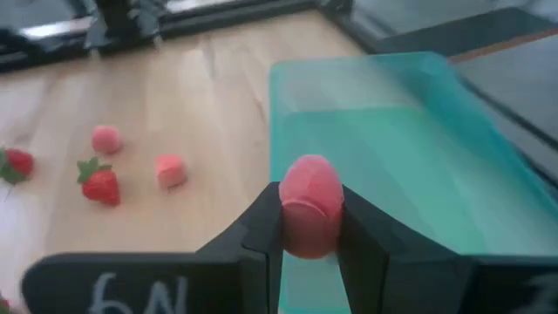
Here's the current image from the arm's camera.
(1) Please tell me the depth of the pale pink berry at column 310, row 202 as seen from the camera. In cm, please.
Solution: 8.4
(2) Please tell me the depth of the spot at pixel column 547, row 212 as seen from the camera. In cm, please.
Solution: 18.9
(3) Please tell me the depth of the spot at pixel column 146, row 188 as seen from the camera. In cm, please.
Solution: 29.0
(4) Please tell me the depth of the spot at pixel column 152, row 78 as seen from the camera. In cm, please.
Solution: 43.3
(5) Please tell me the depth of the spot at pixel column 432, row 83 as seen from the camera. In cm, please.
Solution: 31.9
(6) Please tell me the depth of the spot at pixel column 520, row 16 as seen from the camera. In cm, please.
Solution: 232.4
